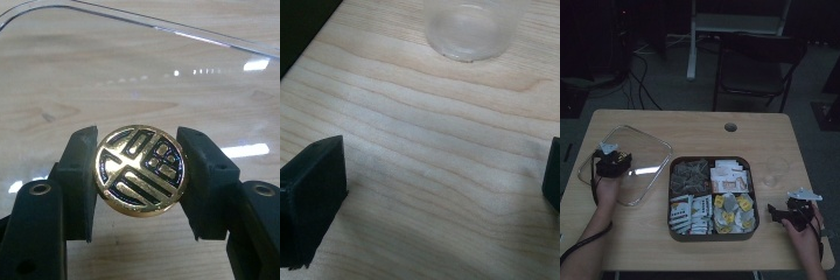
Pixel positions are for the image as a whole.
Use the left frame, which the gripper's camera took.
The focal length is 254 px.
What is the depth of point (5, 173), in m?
0.144
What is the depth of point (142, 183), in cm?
8.5
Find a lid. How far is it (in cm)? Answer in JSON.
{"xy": [41, 88], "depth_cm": 18.7}
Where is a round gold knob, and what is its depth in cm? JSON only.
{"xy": [140, 172], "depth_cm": 8.7}
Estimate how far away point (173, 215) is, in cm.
13.8
